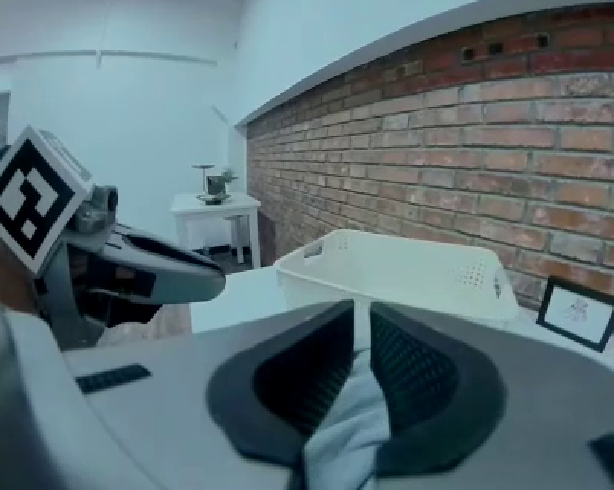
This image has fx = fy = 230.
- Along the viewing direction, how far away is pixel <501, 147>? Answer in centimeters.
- The camera is 37.5 centimeters from pixel <501, 147>.
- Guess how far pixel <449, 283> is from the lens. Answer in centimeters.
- That's 44.0 centimeters.
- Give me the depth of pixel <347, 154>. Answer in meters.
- About 0.895 meters from the camera.
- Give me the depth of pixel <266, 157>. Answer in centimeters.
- About 181.5 centimeters.
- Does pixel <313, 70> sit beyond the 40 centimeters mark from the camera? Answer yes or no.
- yes
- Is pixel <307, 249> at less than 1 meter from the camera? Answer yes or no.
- yes
